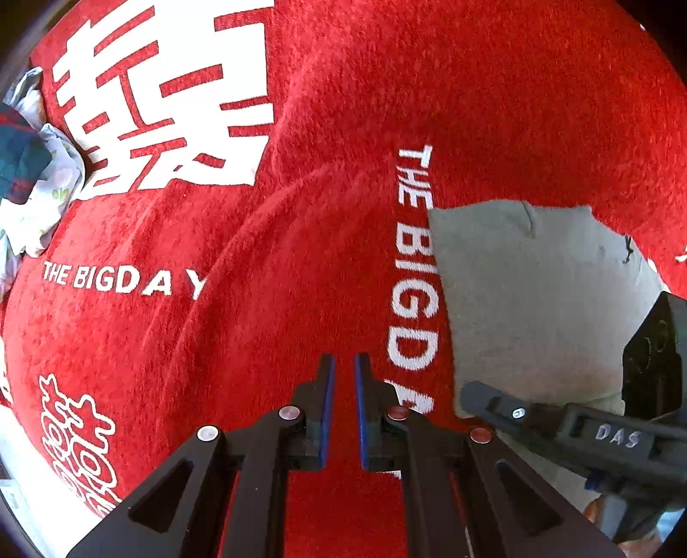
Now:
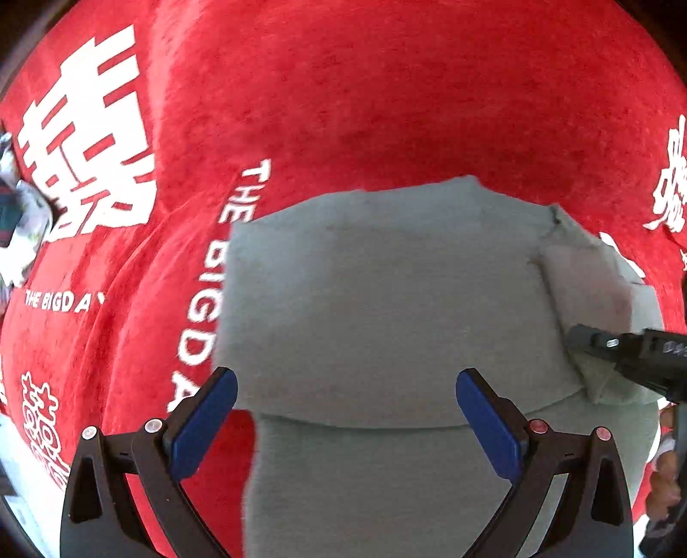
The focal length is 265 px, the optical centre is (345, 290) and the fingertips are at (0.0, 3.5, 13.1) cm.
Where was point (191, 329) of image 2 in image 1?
[401, 326]
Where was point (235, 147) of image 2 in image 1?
[400, 120]
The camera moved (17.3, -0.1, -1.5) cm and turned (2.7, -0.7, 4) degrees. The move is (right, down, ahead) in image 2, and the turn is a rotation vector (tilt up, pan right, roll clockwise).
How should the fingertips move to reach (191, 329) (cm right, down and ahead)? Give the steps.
In image 1: (401, 326)
Lens distortion: too large to triangulate
Depth by eye ≈ 19.5 cm
Right of the camera ≈ -13.0 cm
Down from the camera ≈ 3.3 cm
Offset = (right, down, depth) - fingertips = (-13.0, 3.3, 19.5) - (0.0, 3.5, 13.1) = (-13.0, -0.2, 6.4) cm
Is that point where the fingertips would close? no
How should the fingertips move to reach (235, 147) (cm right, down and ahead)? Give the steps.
In image 1: (400, 120)
Lens distortion: too large to triangulate
Depth by eye ≈ 23.5 cm
Right of the camera ≈ -11.7 cm
Down from the camera ≈ -15.3 cm
Offset = (right, down, depth) - fingertips = (-11.7, -15.3, 23.5) - (0.0, 3.5, 13.1) = (-11.7, -18.8, 10.4) cm
Is that point where the fingertips would close? no
